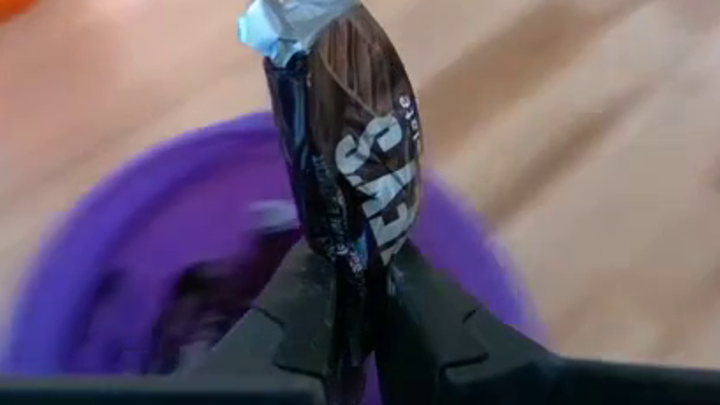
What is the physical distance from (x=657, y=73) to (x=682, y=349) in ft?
0.541

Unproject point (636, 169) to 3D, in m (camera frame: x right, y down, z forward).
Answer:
(0.155, -0.019, 0.341)

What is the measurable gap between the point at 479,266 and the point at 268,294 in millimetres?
109

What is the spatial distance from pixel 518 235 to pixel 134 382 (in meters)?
0.292

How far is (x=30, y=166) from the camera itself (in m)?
0.260

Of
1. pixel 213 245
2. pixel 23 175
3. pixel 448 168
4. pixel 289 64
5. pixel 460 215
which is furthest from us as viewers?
pixel 448 168

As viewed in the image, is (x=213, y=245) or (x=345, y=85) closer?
(x=345, y=85)

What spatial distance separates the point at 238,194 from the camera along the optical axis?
7.41 inches

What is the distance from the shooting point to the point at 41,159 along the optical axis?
262mm

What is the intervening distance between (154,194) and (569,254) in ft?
0.741

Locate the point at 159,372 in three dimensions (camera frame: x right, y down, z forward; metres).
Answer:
(-0.073, 0.062, 0.204)

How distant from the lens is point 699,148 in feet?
1.168

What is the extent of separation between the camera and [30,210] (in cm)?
25.4

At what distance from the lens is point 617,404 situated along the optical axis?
4.0 centimetres

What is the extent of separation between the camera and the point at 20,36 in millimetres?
277

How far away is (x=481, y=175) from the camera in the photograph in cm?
31.6

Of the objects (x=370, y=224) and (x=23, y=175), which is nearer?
(x=370, y=224)
